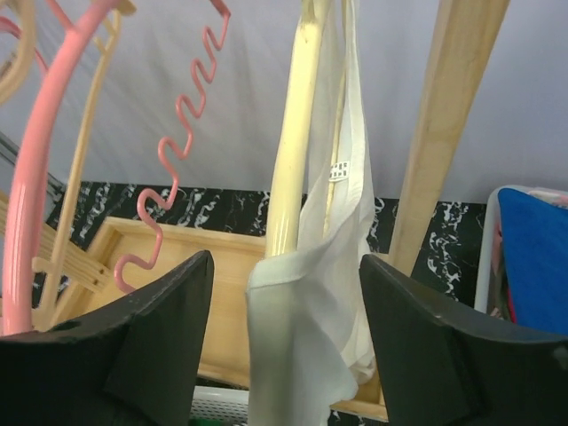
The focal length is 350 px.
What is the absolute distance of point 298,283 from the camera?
0.118m

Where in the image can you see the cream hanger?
(293, 134)

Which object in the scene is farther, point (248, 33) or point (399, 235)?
point (248, 33)

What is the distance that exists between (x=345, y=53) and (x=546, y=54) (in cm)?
30.4

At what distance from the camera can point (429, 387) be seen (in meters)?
0.073

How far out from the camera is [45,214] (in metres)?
0.793

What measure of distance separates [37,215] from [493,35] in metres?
0.193

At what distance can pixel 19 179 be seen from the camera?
14.6 centimetres

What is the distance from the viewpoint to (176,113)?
0.580 meters

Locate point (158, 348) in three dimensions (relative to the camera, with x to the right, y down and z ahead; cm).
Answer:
(-3.1, 3.1, 8.3)

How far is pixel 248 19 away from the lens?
1.381ft

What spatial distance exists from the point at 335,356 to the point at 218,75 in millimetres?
455

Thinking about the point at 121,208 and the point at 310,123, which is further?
the point at 121,208

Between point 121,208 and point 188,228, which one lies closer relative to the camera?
point 188,228

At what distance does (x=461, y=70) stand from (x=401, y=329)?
100mm

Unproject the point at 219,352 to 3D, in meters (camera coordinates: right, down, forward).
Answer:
(-0.110, 0.221, 0.562)

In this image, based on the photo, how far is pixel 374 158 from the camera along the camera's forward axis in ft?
1.946

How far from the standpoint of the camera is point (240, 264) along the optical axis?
64.1 cm

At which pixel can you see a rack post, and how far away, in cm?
(444, 123), 15.2 cm
